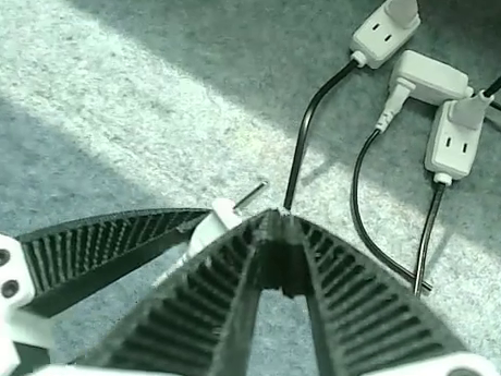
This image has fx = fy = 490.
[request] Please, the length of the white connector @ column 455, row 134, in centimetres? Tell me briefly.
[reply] It's about 5.8 centimetres long.
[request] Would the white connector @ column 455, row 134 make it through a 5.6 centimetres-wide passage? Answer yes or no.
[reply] yes
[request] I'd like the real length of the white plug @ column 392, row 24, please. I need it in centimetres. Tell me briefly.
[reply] It measures roughly 5.0 centimetres.
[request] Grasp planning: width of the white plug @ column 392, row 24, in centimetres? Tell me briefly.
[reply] Approximately 3.2 centimetres.
